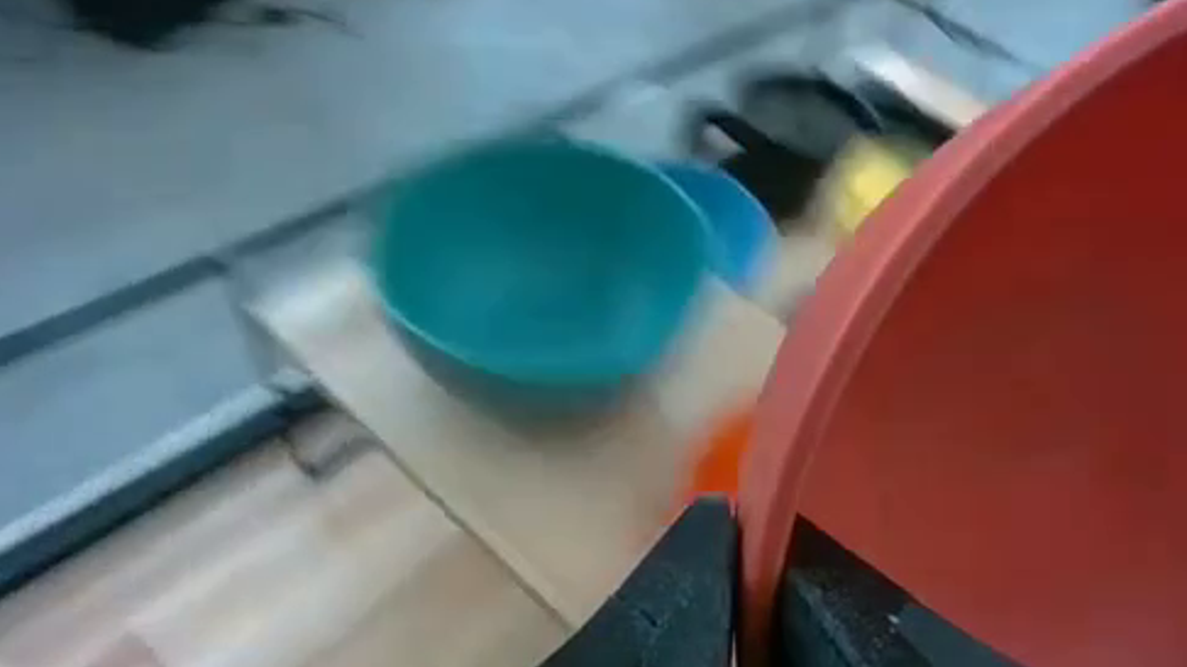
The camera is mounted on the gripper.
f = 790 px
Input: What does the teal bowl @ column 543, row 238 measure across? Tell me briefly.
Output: The teal bowl @ column 543, row 238: about 14.0 cm.
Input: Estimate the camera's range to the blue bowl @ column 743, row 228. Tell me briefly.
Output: Looks like 62.6 cm.
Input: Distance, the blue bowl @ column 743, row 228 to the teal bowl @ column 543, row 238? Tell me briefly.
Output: Close to 26.4 cm.
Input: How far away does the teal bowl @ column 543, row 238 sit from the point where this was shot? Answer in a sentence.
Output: The depth is 39.7 cm.
